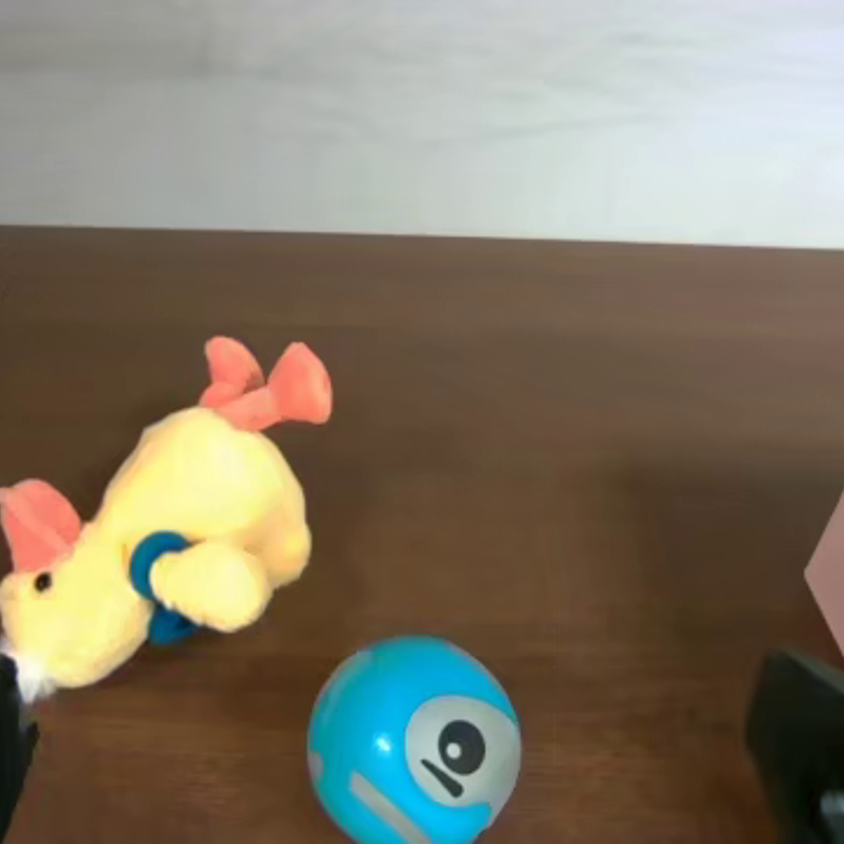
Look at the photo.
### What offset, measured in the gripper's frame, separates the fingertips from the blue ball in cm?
Right: 0.4 centimetres; down: 8.2 centimetres; forward: 6.2 centimetres

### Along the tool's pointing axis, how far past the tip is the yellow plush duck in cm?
14.4 centimetres

